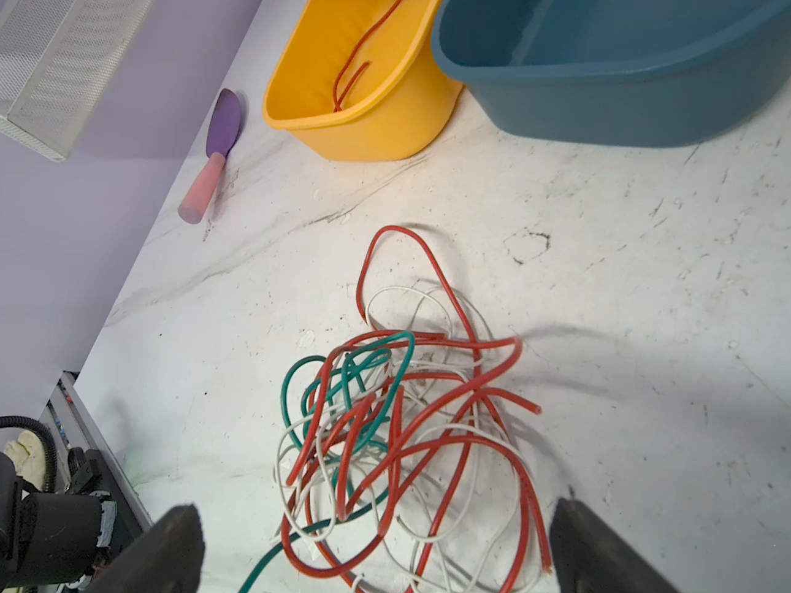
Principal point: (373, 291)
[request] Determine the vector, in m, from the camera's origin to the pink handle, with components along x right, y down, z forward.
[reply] (-0.188, -0.097, 0.457)
